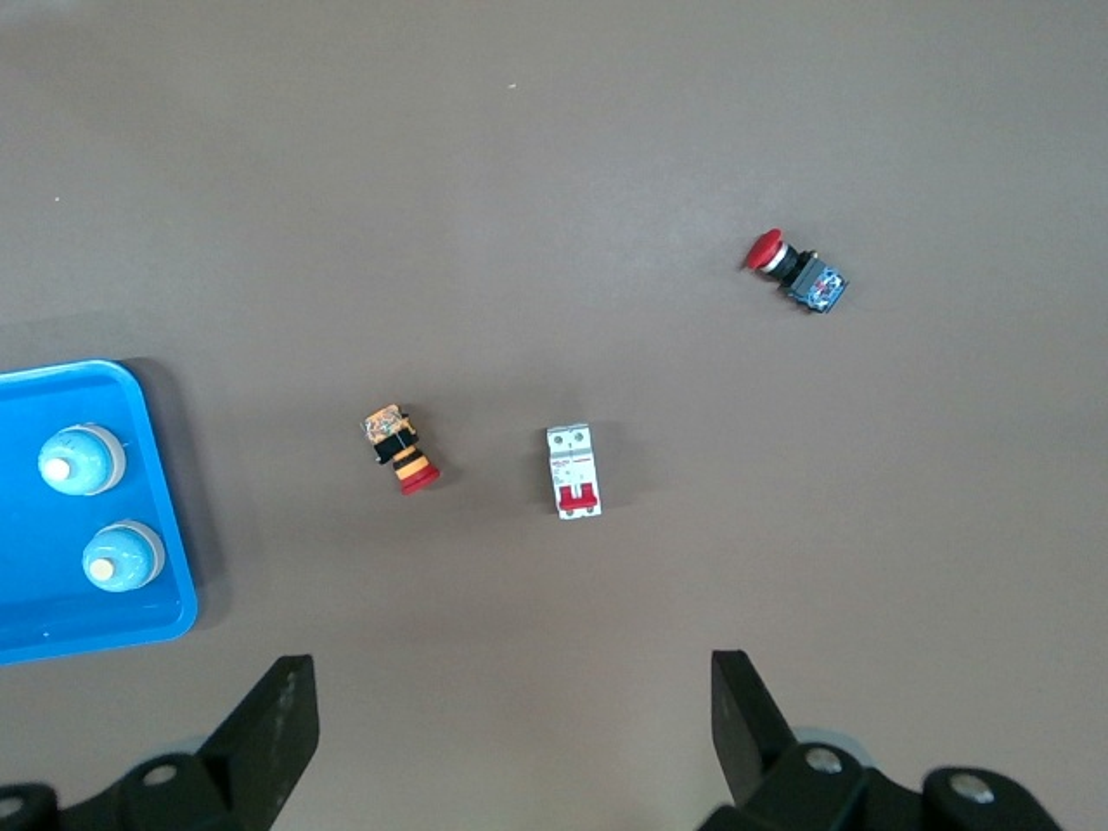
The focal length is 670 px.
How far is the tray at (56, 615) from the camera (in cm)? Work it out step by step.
True span ≈ 25.8 cm
Opposite edges: (58, 366), (101, 647)
Span in the image = sqrt((101 - 58)^2 + (647 - 366)^2) = 284 px
Distance = focal length * true span / span in the image = 670 * 25.8 / 284 = 60.9 cm
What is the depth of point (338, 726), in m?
0.663
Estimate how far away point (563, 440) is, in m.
0.565
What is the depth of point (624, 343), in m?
0.592
